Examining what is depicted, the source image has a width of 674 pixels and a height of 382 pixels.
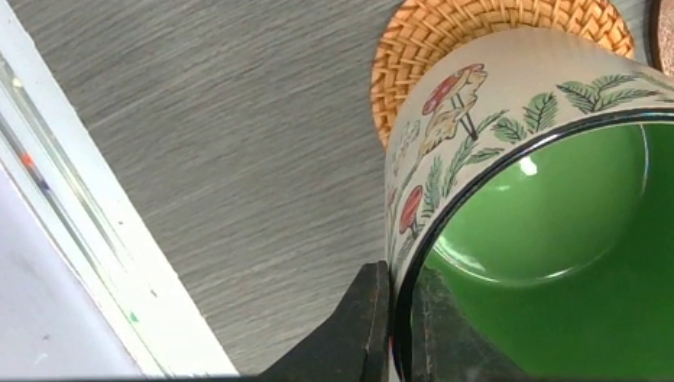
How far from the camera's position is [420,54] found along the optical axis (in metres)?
0.25

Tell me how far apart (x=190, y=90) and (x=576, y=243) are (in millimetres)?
173

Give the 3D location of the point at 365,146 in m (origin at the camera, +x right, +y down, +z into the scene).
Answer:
(0.013, -0.019, 0.272)

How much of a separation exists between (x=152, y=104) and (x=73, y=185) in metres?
0.08

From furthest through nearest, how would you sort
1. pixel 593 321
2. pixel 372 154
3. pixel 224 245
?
pixel 224 245 → pixel 372 154 → pixel 593 321

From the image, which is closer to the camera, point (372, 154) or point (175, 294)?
point (372, 154)

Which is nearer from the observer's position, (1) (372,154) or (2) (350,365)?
(2) (350,365)

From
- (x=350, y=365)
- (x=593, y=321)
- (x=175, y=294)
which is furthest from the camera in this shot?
(x=175, y=294)

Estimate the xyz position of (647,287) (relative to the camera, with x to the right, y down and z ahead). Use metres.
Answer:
(0.093, 0.029, 0.177)

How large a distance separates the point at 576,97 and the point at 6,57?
0.891 ft

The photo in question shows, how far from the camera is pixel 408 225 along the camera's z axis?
0.14 meters

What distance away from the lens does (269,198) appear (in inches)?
11.35

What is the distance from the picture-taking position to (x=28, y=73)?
30.1cm

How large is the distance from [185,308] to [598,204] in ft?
0.70

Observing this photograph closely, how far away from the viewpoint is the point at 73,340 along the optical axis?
347mm

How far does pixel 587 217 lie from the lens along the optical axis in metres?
0.20

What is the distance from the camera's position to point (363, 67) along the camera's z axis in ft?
0.85

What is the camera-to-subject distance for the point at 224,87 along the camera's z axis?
275 mm

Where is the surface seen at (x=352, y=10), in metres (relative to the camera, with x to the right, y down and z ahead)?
(0.007, -0.073, 0.254)

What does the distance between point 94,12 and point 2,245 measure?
137mm

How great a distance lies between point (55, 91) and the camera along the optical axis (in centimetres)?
29.7

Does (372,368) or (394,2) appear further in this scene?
(394,2)

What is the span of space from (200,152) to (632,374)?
0.20 m
